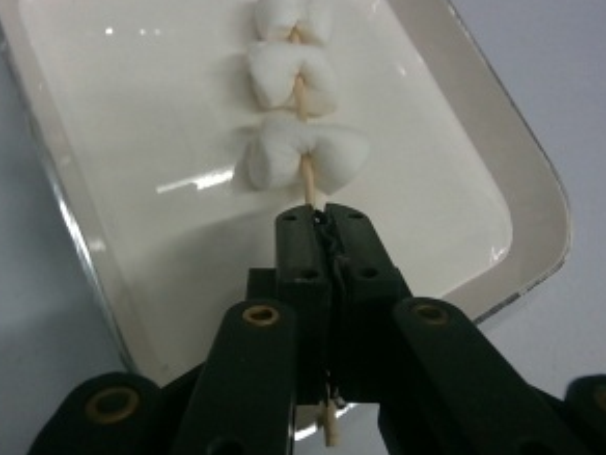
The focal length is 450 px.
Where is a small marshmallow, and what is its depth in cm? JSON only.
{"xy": [287, 9], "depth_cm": 13.5}
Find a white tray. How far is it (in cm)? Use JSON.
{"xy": [125, 46], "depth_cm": 13.0}
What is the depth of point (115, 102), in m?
0.122
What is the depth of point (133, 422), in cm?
5.3
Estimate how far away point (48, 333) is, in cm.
9.8
